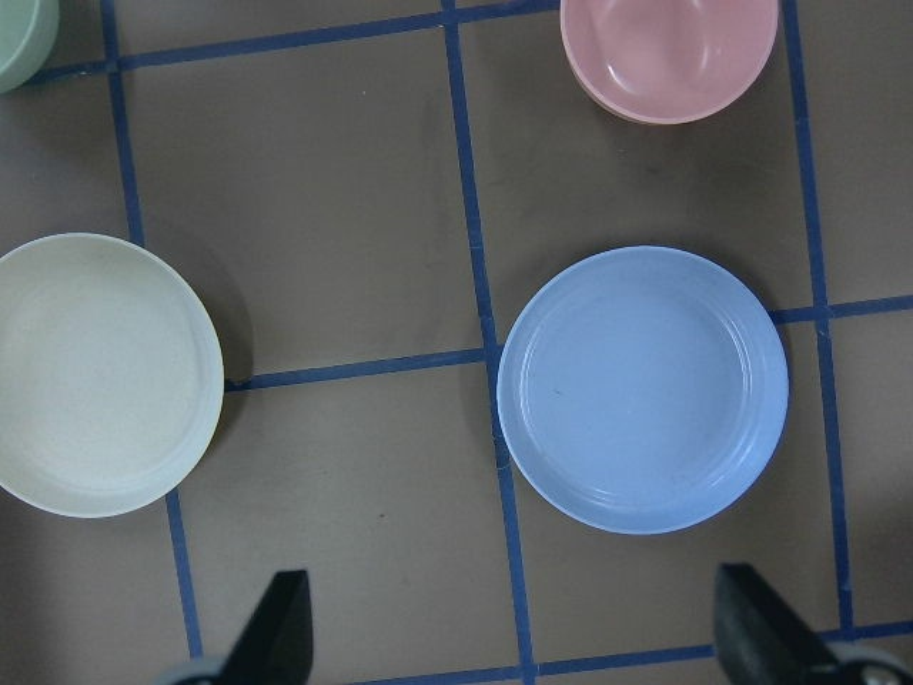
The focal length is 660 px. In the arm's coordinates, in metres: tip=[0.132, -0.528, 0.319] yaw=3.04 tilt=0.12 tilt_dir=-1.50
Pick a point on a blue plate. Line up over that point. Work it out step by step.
Blue plate: at (641, 388)
Going straight down, the gripper lands at: (487, 423)
Error right in the image ≈ 0.110 m
Error up in the image ≈ 0.024 m
Image right, in the arm's axes = (cos(yaw), sin(yaw)) = (cos(3.04), sin(3.04)) = (-0.995, 0.101)
Image up, in the arm's axes = (-sin(yaw), cos(yaw)) = (-0.101, -0.995)
Move = error right · image right + error up · image up = 0.110 · (-0.995, 0.101) + 0.024 · (-0.101, -0.995) = (-0.112, -0.013) m
Goal = tip + move = (0.132, -0.528) + (-0.112, -0.013) = (0.020, -0.541) m
Distance to move = √((-0.112)² + (-0.013)²) = 0.113 m
Lined up already (within 0.02 m)? 0.113 ≥ 0.02, so no
